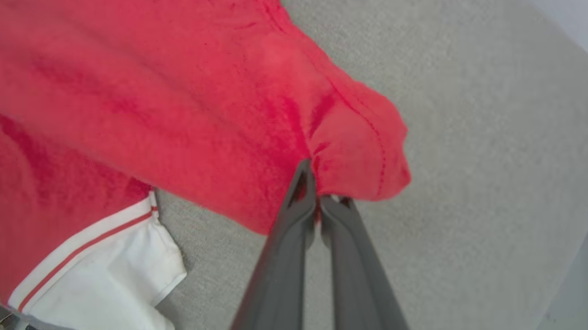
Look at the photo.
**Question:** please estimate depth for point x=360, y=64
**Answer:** 22.0 centimetres.

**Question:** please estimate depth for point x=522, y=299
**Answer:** 24.5 centimetres.

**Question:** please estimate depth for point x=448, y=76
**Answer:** 23.0 centimetres.

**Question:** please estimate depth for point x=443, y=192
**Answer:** 23.0 centimetres.

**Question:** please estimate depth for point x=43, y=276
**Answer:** 20.8 centimetres.

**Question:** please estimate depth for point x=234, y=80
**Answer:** 21.1 centimetres.

